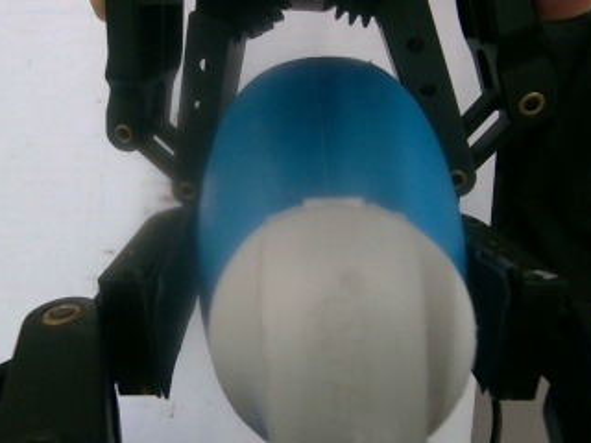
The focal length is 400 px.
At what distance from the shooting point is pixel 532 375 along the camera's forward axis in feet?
0.25

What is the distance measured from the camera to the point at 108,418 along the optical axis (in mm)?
50

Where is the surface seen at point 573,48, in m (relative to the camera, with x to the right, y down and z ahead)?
(0.251, -0.157, 0.378)

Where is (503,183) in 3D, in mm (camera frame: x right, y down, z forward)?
(209, -38, 417)

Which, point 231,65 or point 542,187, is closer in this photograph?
point 231,65

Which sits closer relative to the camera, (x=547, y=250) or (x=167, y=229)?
(x=167, y=229)

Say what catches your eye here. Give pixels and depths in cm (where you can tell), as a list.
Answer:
- white cap (340, 333)
- blue bottle (322, 139): 5.5 cm

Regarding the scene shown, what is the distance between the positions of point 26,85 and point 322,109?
36.9cm

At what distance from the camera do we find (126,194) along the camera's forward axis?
1.038 ft

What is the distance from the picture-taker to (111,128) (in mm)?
103

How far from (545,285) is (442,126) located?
0.143ft

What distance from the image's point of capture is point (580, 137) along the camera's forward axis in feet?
1.28

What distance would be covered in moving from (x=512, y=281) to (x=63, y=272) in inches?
13.25

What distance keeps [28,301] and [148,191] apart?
0.453 ft

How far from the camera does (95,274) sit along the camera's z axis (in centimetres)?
31.5

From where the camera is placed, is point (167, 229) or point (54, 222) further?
point (54, 222)

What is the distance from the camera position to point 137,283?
6.7 centimetres

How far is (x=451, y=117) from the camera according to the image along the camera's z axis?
3.76 inches
